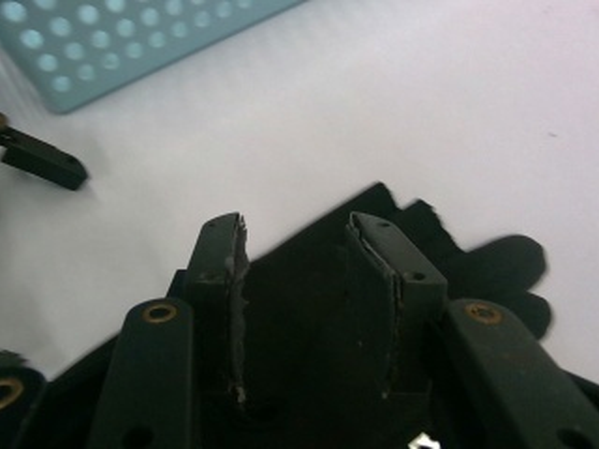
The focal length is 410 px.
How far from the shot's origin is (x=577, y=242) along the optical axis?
210 millimetres

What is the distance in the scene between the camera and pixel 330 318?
0.620ft

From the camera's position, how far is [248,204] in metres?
0.21

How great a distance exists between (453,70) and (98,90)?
0.22 meters

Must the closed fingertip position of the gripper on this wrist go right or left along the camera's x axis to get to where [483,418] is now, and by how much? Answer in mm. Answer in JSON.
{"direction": "right", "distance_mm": 26}

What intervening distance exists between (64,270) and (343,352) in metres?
0.14

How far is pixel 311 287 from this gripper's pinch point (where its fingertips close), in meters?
0.09

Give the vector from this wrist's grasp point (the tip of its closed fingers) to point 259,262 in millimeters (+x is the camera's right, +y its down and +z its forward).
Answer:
(-18, 12, 87)

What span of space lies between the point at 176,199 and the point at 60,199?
65 mm

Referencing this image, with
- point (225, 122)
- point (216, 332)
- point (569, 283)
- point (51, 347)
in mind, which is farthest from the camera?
point (225, 122)

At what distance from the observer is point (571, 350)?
0.617 feet

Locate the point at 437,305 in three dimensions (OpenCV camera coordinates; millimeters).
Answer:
(25, 15, 76)

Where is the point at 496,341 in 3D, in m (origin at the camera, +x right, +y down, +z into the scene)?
(0.030, 0.018, 0.066)

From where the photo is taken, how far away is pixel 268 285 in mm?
195

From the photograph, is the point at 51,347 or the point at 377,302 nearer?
the point at 377,302

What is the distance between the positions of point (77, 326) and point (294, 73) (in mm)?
187

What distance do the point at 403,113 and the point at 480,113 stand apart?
43 mm

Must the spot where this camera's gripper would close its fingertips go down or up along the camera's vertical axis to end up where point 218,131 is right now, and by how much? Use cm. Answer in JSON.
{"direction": "up", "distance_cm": 6.0}

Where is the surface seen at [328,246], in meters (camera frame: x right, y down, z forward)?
(0.014, 0.011, 0.204)

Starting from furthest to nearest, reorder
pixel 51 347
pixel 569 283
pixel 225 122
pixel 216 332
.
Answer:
pixel 225 122 → pixel 569 283 → pixel 51 347 → pixel 216 332

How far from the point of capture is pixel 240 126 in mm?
234

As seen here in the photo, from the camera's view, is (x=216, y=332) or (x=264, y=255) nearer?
(x=216, y=332)

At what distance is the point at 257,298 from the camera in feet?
0.63

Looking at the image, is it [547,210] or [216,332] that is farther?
[547,210]

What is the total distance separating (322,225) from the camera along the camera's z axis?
209 mm

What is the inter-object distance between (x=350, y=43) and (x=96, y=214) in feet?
0.61

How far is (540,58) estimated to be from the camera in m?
0.26
